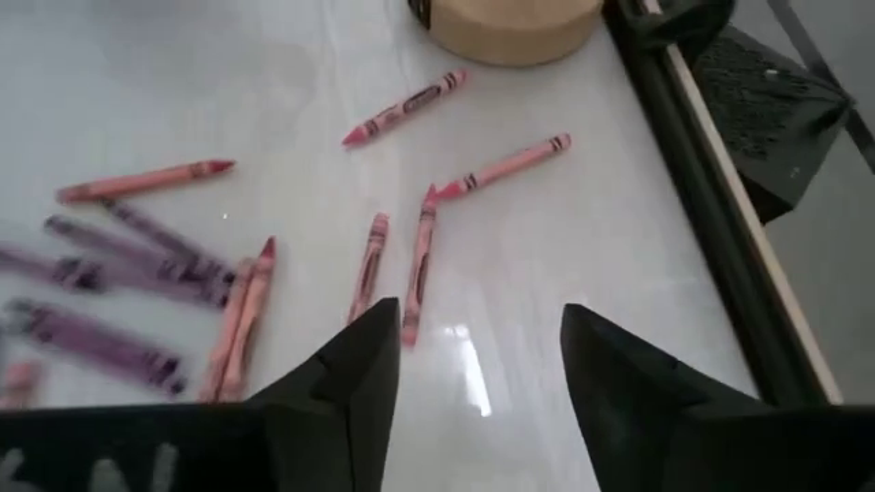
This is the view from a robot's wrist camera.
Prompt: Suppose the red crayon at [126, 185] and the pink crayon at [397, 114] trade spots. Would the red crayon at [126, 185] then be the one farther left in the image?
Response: No.

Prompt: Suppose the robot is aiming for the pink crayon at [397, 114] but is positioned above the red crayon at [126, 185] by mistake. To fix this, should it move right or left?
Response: Right.

